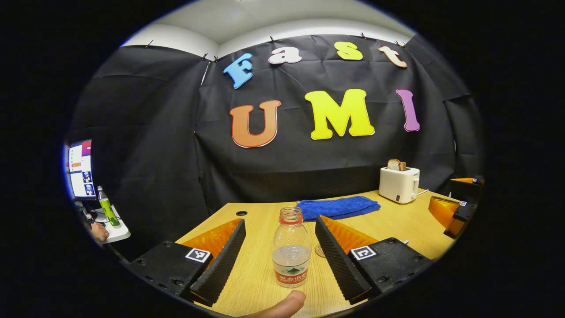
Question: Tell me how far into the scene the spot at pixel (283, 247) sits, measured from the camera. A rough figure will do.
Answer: 0.14 metres.

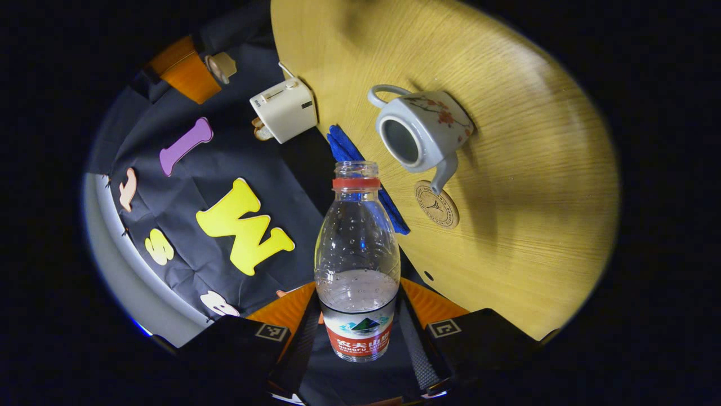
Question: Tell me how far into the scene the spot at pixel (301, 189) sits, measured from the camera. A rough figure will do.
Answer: 0.57 metres.

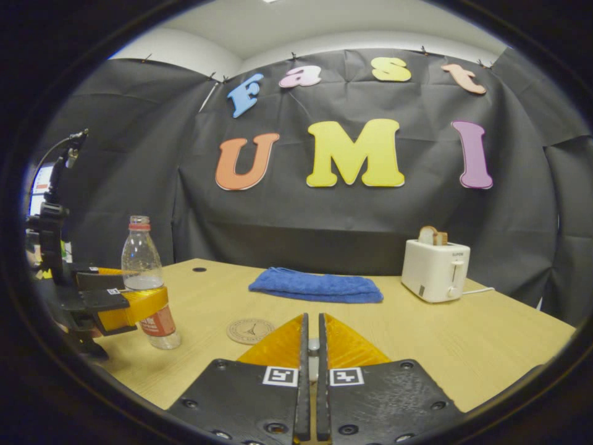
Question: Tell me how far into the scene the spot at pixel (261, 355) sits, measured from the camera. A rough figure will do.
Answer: 0.08 metres.

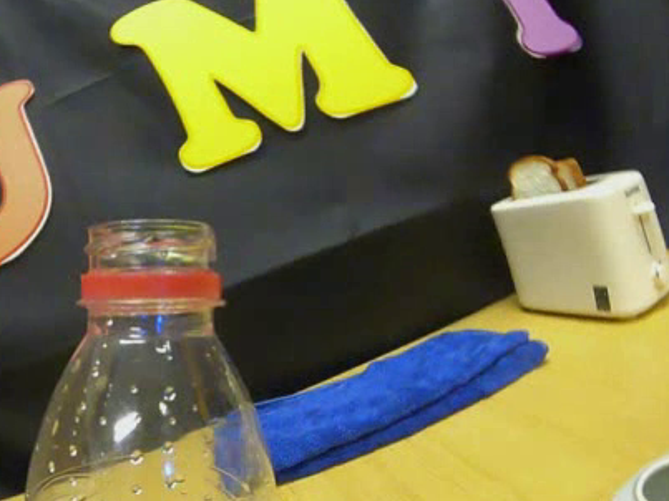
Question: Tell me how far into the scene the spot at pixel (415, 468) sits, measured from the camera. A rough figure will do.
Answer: 0.36 metres.

